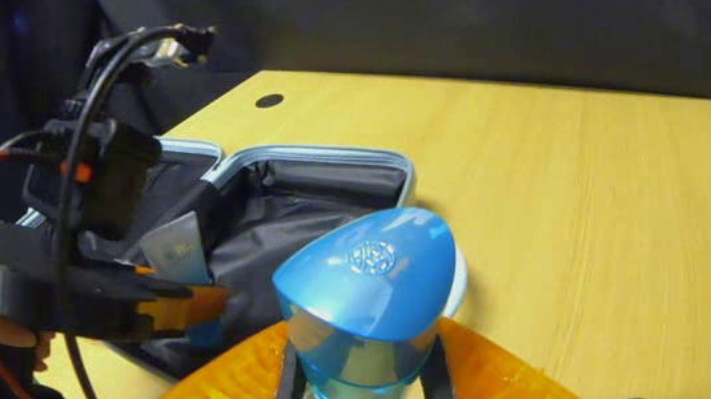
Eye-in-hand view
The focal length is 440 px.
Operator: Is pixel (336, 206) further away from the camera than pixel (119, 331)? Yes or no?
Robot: Yes
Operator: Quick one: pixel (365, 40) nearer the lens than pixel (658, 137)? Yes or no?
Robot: No
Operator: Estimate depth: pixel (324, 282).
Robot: Roughly 9.2 centimetres
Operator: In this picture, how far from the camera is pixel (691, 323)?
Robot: Roughly 28.5 centimetres
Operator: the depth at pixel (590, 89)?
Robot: Roughly 62.3 centimetres
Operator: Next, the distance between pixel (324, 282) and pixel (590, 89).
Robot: Roughly 70.5 centimetres
